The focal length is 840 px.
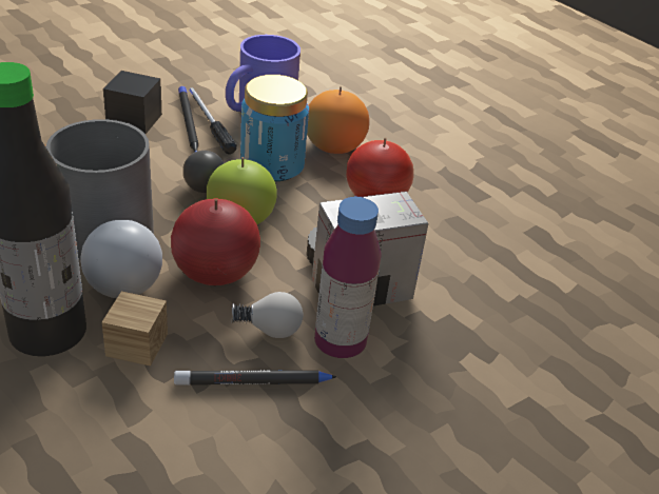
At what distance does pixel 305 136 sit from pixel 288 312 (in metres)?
0.251

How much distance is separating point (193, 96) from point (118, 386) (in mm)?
444

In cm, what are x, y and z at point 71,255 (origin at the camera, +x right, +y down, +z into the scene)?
(-19.2, 0.6, 63.1)

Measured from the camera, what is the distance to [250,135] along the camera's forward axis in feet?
2.795

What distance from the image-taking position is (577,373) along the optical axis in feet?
2.308

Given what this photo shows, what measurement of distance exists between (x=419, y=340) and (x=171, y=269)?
232 millimetres

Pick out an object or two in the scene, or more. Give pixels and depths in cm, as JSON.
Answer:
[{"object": "jar", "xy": [275, 124], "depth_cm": 83.4}, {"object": "mug", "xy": [104, 186], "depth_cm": 71.0}, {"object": "pen", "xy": [251, 377], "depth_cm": 65.6}, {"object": "screwdriver", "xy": [216, 127], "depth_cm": 92.9}]

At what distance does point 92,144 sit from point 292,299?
0.246 meters

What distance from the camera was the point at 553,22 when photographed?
129.2cm

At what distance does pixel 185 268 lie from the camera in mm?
719

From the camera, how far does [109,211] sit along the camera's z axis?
0.726 m

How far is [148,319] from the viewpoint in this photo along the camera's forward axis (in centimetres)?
65.7

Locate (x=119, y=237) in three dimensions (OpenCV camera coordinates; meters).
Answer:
(-0.170, -0.008, 0.688)

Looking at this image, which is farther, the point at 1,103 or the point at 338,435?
the point at 338,435

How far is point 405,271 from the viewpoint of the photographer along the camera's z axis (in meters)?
0.731

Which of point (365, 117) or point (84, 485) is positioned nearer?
point (84, 485)

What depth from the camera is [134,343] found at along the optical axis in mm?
657

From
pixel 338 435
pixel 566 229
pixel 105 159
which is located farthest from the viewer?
pixel 566 229
